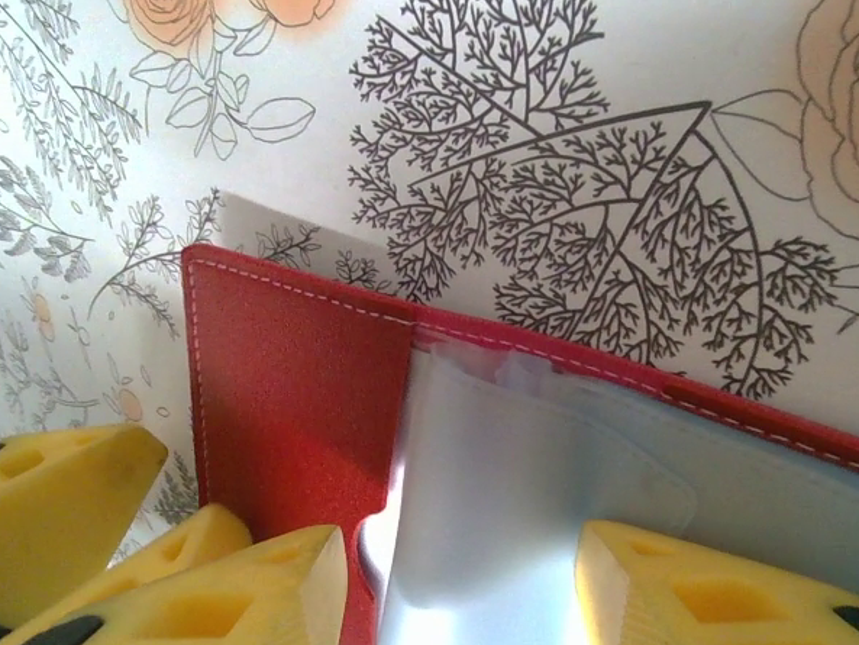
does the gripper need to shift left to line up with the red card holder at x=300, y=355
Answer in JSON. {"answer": true}
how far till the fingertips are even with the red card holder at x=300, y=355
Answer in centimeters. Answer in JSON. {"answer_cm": 3.2}
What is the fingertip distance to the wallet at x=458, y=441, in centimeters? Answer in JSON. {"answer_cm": 1.8}
